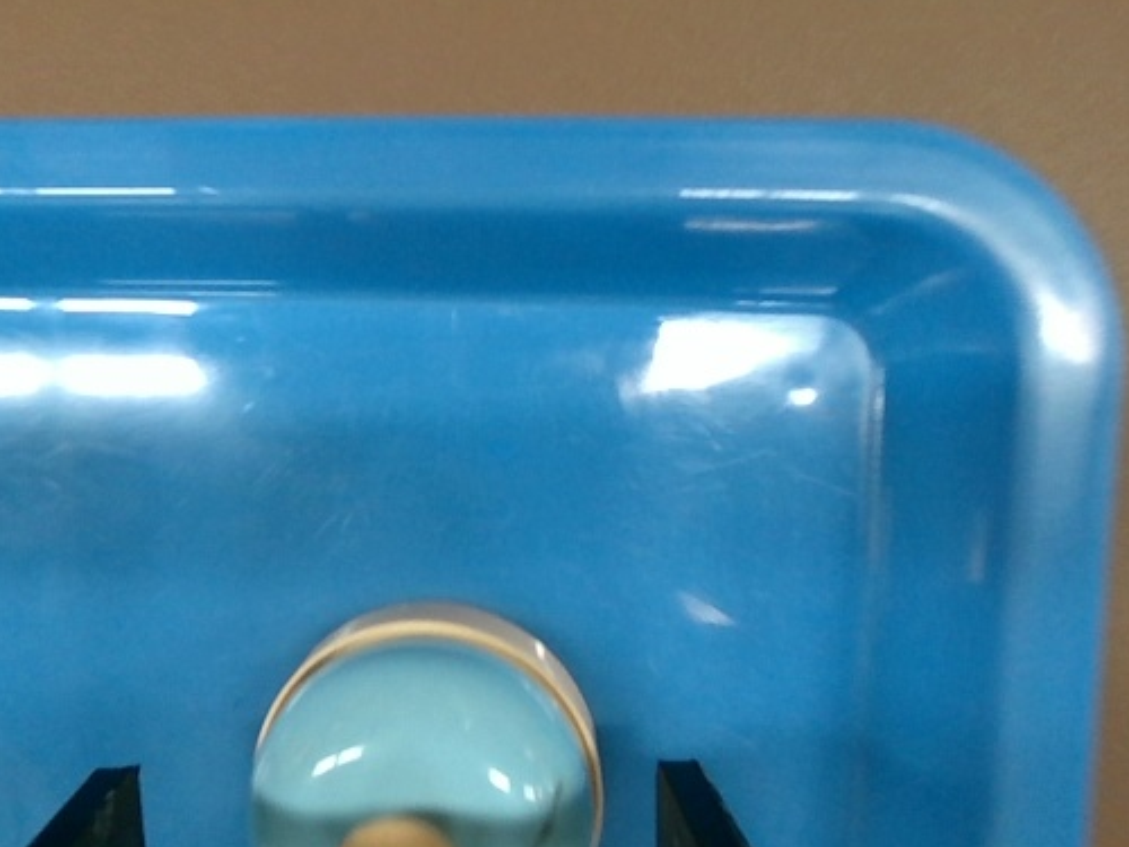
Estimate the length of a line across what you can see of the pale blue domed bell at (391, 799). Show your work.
Real span ≈ 5.8 cm
Edges: (251, 799), (604, 799)
Span in the image = 604 - 251 = 353 px
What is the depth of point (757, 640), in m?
0.163
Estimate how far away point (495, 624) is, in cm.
16.4
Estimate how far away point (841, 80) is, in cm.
15.9
